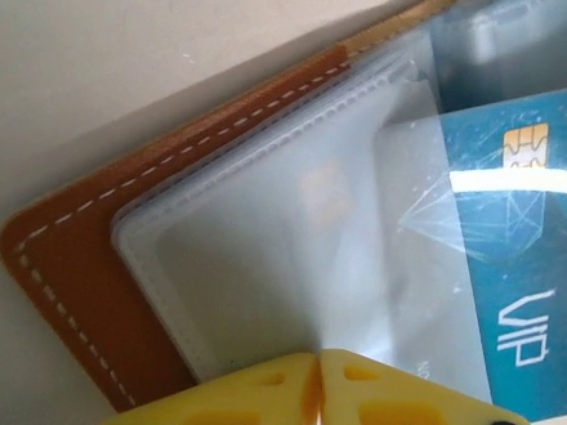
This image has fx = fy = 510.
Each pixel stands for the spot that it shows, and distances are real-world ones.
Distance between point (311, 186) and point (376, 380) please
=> 3.1 centimetres.
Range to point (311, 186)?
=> 8.1 centimetres.
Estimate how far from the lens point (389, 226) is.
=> 9.3 centimetres.
